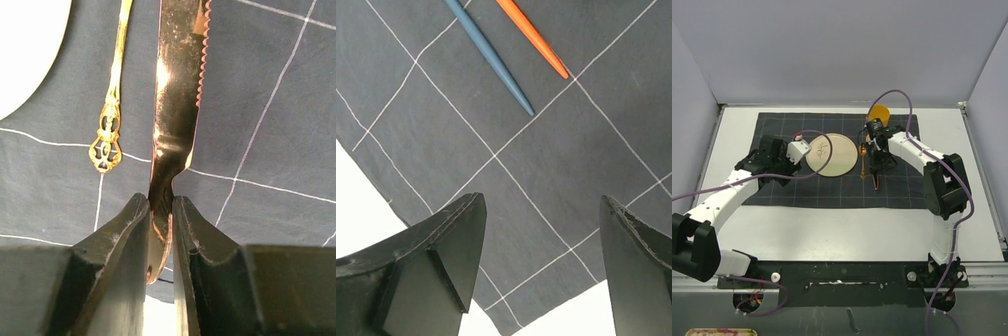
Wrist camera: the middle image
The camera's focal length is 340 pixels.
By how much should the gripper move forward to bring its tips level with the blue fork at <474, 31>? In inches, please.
6.0 inches

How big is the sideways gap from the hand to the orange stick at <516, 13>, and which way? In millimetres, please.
left: 22 millimetres

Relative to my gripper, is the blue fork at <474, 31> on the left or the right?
left

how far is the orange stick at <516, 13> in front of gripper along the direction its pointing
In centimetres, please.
15.0 centimetres

